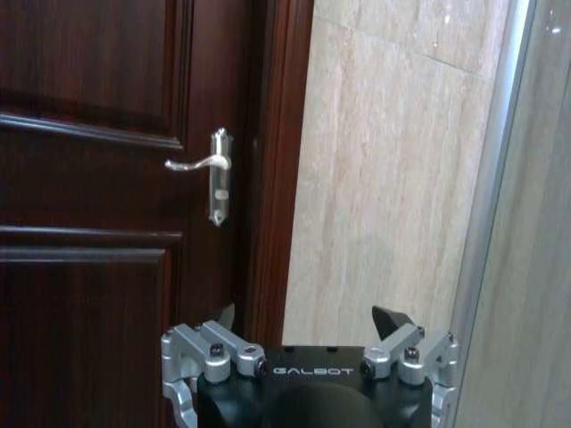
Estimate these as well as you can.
Estimate depth: the spot at pixel <514, 88>. Report lengths in mm. Tell me briefly.
=> Its depth is about 760 mm.
Estimate depth: the spot at pixel <266, 109>. Report lengths in mm. Tell me briefly.
=> Its depth is about 530 mm.
Estimate depth: the spot at pixel <62, 329>. Report lengths in mm. Tell me briefly.
=> Its depth is about 515 mm.
Estimate depth: the spot at pixel <62, 77>. Report lengths in mm. Tell me briefly.
=> Its depth is about 465 mm.
Estimate depth: the spot at pixel <198, 154>. Report lengths in mm. Tell me briefly.
=> Its depth is about 550 mm.
